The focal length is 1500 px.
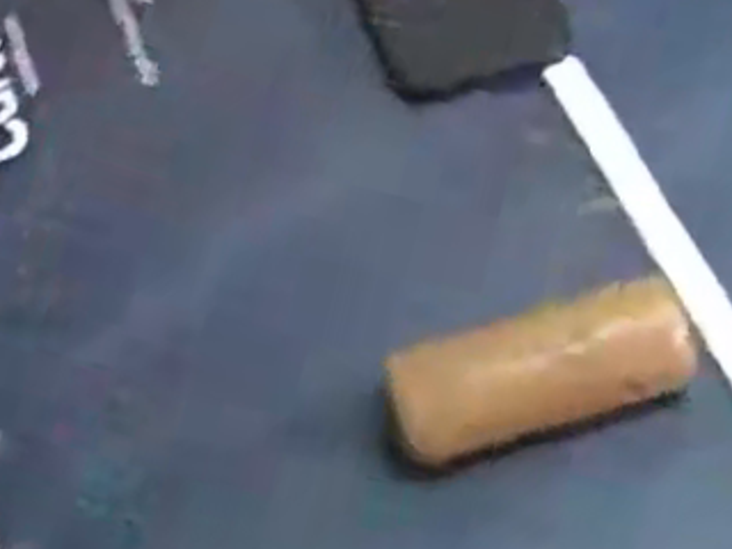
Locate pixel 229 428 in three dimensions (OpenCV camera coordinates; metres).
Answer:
(-0.052, 0.059, 0.579)

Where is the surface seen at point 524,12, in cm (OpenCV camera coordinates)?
(7.2, -11.9, 67.5)

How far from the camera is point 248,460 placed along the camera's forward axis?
1.861ft

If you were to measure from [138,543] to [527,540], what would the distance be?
0.456ft

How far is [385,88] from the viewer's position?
66.5 centimetres

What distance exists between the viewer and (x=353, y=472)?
22.05 inches

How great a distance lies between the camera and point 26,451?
572 millimetres

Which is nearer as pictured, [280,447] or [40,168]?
[280,447]

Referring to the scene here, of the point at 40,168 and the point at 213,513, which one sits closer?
the point at 213,513

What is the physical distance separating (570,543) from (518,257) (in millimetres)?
128

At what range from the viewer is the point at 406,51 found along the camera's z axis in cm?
67.4

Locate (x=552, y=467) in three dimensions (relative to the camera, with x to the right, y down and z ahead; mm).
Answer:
(67, 69, 544)

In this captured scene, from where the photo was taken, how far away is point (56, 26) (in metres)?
0.698

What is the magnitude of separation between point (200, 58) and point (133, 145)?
0.055 m

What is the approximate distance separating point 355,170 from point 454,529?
17.5cm

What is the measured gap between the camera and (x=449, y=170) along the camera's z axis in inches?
25.09

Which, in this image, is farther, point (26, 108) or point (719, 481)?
point (26, 108)

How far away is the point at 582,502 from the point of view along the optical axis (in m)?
0.536

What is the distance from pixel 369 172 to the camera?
0.643 metres

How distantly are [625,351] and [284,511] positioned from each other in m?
0.137

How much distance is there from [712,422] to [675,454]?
1.8 cm
